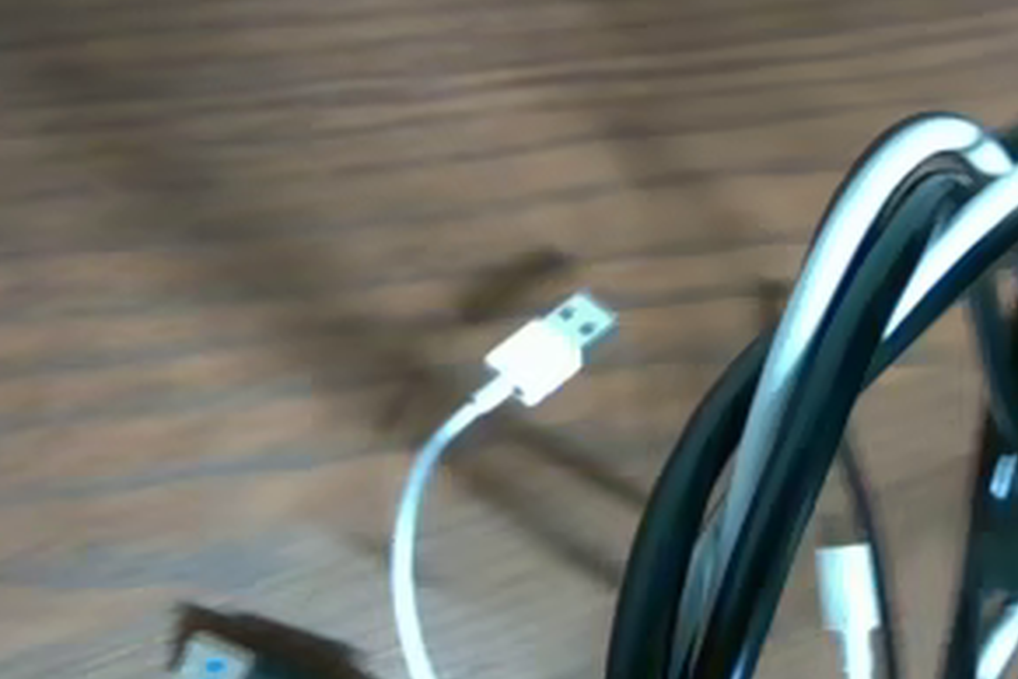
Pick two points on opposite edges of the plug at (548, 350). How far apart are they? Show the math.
Actual size ≈ 3.0 cm
Edge pixels: (501, 386), (604, 309)
Size in pixels = √((604 - 501)² + (386 - 309)²) = 129 px
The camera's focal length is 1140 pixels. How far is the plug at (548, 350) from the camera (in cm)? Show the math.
Depth = focal length · actual size / size in pixels = 1140 · 3.0 / 129 = 26.5 cm
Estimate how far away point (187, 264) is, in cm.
22.9
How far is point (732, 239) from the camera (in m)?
0.280
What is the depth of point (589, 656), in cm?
26.1
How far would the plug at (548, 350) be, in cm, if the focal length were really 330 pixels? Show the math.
Depth = focal length · actual size / size in pixels = 330 · 3.0 / 129 = 7.7 cm
